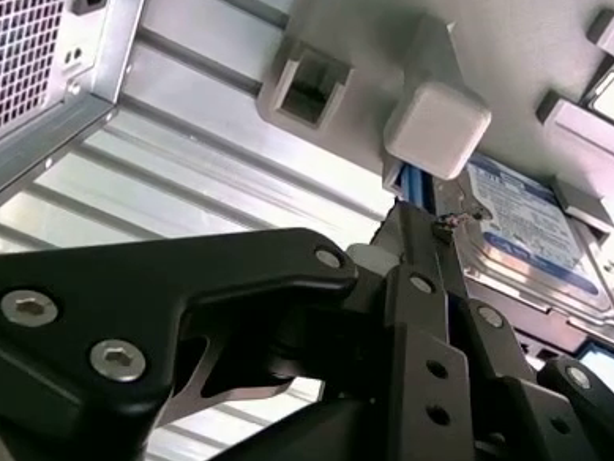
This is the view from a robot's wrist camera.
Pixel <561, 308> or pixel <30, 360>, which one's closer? pixel <30, 360>
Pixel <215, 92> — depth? approximately 36 centimeters
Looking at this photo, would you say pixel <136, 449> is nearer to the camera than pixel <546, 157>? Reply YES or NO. YES
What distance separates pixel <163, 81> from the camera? approximately 37 centimeters
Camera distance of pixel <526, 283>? approximately 23 centimeters
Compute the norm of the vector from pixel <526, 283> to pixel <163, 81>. approximately 24 centimeters
